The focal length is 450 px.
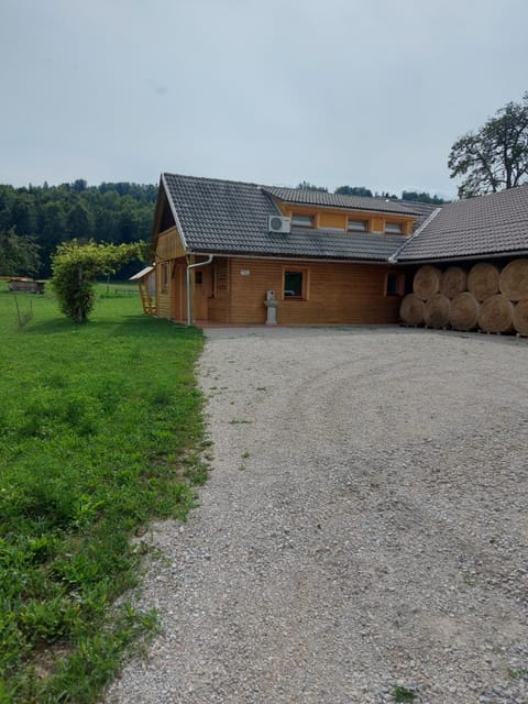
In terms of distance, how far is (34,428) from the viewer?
15.4 ft

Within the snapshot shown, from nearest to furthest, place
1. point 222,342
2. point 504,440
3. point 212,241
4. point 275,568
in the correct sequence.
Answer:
1. point 275,568
2. point 504,440
3. point 222,342
4. point 212,241

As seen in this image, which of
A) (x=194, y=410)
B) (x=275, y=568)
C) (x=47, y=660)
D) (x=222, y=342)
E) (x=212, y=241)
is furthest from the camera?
(x=212, y=241)

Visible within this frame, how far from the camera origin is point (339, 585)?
2.49 m

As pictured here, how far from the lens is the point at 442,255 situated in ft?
51.1

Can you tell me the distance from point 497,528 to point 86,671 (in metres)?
2.54

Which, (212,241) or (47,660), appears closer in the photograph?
(47,660)

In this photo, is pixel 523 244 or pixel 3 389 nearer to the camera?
pixel 3 389

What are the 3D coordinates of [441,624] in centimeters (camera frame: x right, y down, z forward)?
(87, 133, 221)

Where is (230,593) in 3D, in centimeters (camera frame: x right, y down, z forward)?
(-18, 131, 244)

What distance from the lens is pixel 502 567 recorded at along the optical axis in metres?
2.60

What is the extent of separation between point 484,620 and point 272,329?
1286 centimetres

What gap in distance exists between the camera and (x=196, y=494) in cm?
350

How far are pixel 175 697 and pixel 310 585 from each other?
0.91m

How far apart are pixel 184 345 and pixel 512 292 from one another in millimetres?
9526

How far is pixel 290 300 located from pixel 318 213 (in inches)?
153

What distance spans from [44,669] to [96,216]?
83094 mm

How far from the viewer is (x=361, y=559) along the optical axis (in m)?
2.72

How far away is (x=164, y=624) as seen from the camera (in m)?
2.21

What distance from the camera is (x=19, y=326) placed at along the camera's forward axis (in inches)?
603

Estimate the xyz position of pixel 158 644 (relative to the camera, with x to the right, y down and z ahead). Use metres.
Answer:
(-0.49, 1.35, 2.09)

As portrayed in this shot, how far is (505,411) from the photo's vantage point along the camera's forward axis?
5.32m

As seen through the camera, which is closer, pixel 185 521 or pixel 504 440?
pixel 185 521
